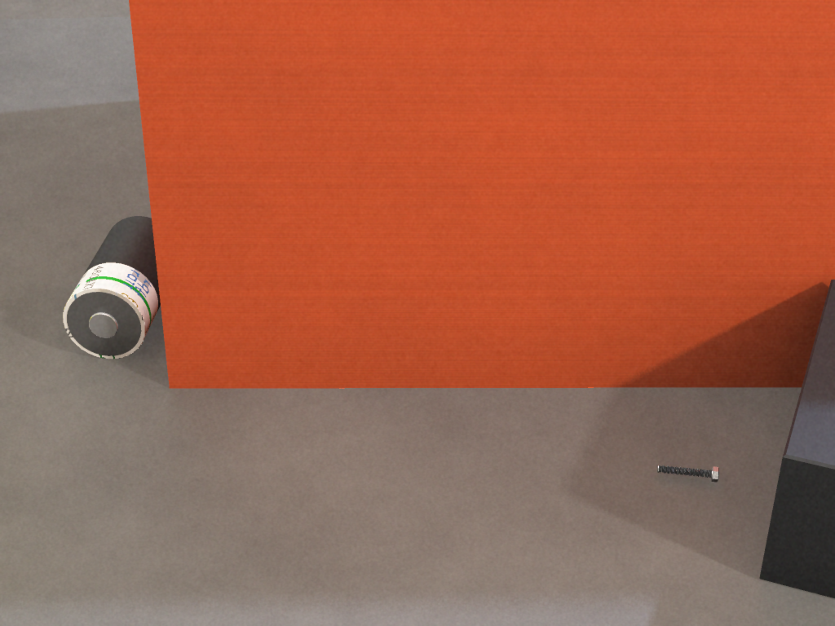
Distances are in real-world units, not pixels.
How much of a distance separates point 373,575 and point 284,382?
0.364ft

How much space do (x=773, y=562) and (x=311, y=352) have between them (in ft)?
0.614

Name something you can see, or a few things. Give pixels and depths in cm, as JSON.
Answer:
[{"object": "battery", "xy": [117, 293], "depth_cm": 52.2}]

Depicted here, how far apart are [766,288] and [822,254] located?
0.076 feet

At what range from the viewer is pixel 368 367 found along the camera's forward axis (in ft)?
1.702

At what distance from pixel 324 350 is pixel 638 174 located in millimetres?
135

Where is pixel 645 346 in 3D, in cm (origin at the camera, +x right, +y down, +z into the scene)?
(8.7, 1.3, 51.6)

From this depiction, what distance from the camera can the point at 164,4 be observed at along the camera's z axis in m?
0.442

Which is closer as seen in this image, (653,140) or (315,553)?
(315,553)

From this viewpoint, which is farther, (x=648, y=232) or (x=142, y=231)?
(x=142, y=231)

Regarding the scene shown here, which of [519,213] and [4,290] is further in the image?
[4,290]

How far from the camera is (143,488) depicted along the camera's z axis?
18.51 inches

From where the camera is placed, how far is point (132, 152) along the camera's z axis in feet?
2.311

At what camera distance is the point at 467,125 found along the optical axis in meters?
0.467

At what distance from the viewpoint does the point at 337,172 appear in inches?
18.71

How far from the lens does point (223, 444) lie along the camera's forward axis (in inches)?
19.38

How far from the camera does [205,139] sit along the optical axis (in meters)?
0.468

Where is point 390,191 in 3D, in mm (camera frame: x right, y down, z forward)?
(-10, -43, 480)
